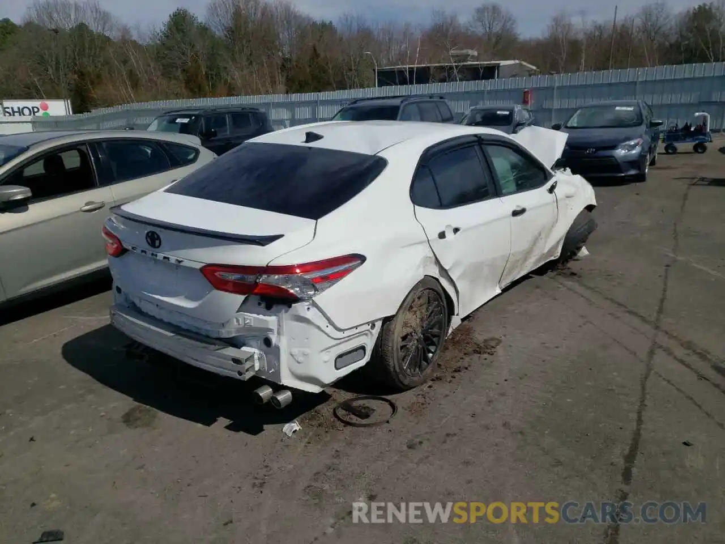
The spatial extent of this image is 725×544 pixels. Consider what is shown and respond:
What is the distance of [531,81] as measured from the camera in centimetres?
2245

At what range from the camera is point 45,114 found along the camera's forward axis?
37.5 metres

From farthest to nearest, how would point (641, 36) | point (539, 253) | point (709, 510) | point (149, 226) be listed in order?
1. point (641, 36)
2. point (539, 253)
3. point (149, 226)
4. point (709, 510)

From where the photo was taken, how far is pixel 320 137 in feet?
14.7

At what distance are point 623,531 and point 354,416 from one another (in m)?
1.63

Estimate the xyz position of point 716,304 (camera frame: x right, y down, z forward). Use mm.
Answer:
(3222, 291, 5543)

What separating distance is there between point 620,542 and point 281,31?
50.4 m

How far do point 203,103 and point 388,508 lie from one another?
29684mm

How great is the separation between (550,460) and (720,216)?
7.23 metres

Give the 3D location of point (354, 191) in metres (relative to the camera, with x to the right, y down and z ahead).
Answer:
(-0.05, -0.49, 3.73)

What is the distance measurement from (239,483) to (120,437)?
3.03ft

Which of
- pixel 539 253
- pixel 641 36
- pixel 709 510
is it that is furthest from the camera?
pixel 641 36

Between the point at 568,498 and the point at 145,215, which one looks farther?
the point at 145,215

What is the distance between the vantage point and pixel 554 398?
400cm

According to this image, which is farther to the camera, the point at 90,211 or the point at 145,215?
the point at 90,211

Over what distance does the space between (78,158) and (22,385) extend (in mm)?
2430

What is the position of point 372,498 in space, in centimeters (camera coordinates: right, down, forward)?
(5, 114, 307)

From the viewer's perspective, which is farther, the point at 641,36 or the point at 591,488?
the point at 641,36

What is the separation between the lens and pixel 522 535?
2820mm

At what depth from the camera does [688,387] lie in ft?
13.4

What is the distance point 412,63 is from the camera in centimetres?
5297

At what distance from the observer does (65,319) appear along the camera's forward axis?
18.1 ft

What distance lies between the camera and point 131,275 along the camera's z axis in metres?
3.81
